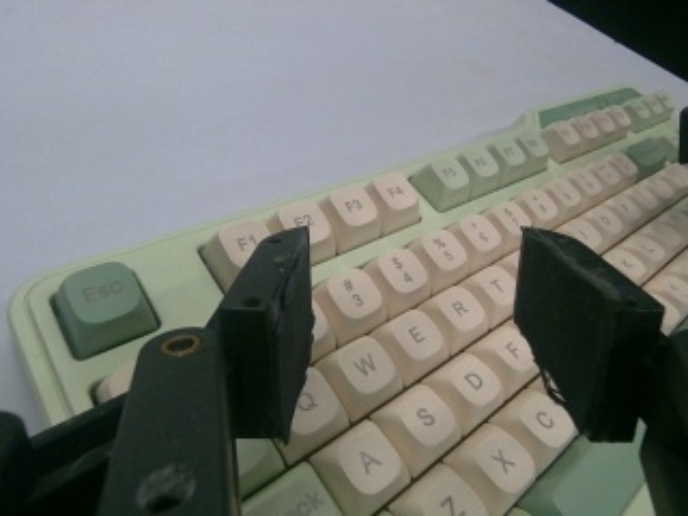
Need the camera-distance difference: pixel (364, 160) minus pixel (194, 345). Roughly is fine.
0.17 m
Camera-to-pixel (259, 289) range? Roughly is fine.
0.08 m
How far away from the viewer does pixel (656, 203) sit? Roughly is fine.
0.21 m
